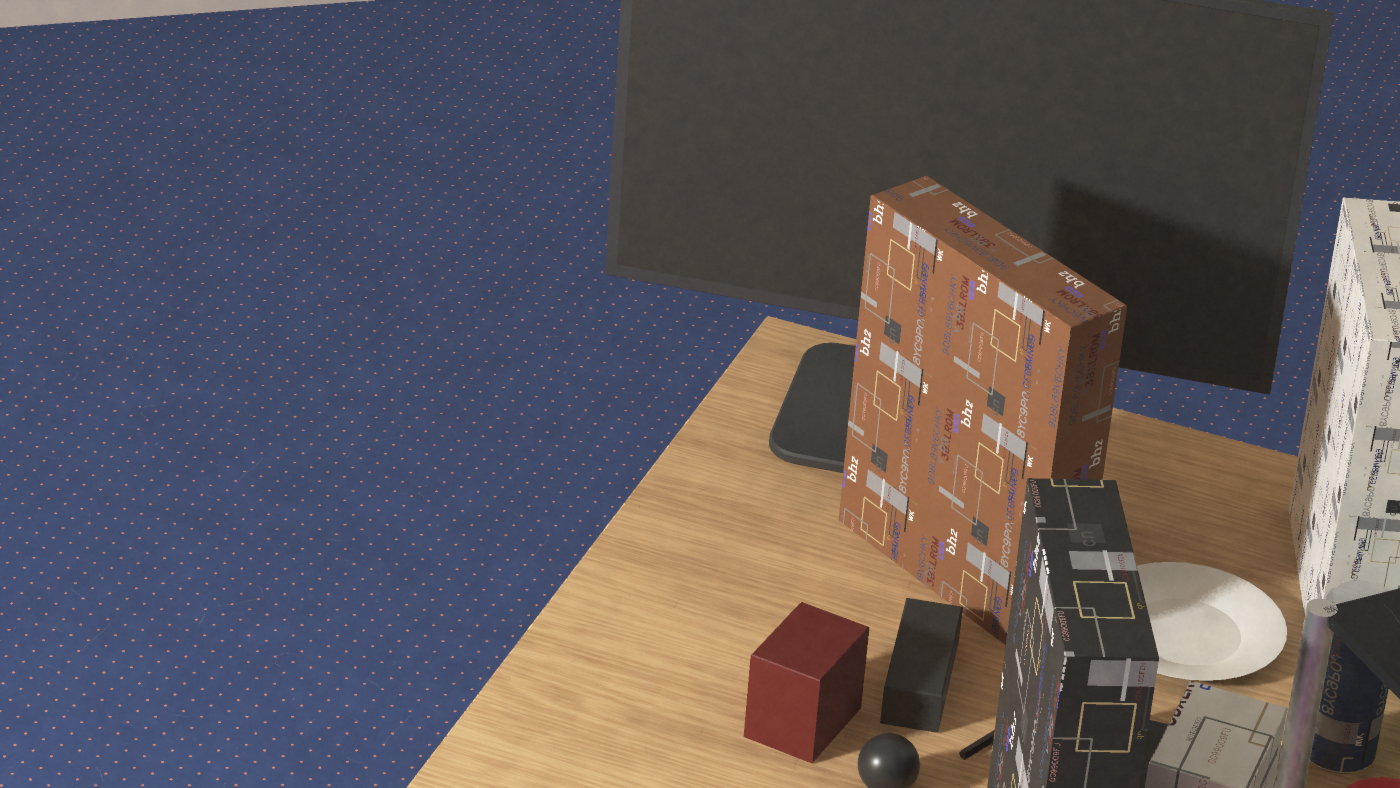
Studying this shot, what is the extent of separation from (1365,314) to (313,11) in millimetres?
2435

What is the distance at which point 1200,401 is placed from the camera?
4.343 metres

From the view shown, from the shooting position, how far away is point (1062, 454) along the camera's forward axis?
2.777 m

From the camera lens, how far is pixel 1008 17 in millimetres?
2908

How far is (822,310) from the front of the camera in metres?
3.078

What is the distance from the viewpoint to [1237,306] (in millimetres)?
2988

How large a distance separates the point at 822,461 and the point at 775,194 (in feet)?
0.681

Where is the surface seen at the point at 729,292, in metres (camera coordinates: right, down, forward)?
(0.023, -0.079, 3.090)

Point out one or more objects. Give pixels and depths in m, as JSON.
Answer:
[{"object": "box", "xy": [1353, 414], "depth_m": 2.785}]

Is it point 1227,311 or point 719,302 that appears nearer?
point 1227,311

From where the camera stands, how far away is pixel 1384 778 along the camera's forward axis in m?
2.746

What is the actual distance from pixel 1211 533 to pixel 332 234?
5.675ft

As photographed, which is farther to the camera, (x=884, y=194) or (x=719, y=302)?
(x=719, y=302)

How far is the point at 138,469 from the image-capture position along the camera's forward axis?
13.479ft

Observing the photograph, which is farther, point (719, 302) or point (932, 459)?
point (719, 302)

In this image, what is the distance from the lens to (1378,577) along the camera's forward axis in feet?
9.332

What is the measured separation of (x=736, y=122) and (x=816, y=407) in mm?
247

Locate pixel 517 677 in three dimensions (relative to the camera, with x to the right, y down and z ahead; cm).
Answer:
(-12.9, 20.0, 281.5)
